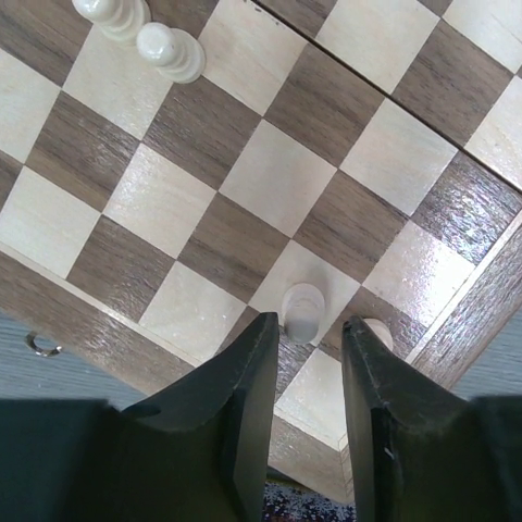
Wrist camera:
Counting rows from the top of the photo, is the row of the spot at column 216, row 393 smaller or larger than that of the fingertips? Larger
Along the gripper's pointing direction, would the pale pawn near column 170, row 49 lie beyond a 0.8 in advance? Yep
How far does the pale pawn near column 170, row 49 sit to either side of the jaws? 1.5 in to the left
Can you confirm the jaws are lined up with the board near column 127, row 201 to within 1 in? Nope
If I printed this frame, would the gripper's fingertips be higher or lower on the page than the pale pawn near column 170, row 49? Lower
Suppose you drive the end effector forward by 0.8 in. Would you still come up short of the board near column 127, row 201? Yep
